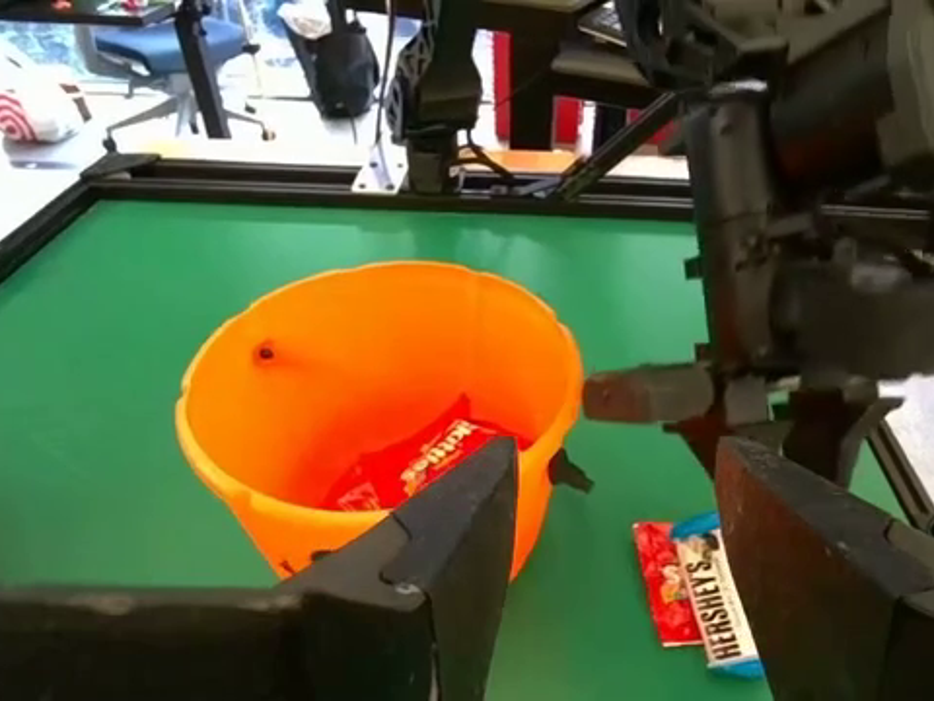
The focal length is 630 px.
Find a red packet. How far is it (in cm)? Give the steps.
Position in the image: (678, 631)
Endpoints: (650, 522), (680, 644)
Span in pixels = √((680 − 650)² + (644 − 522)²) = 126 px
Real span ≈ 7.1 cm
Depth = focal length × real span / span in pixels = 630 × 7.1 / 126 = 35.5 cm
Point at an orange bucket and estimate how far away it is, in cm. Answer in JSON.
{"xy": [320, 378], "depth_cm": 32.7}
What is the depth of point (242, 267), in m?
0.583
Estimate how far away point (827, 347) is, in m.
0.241
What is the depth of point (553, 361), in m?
0.290
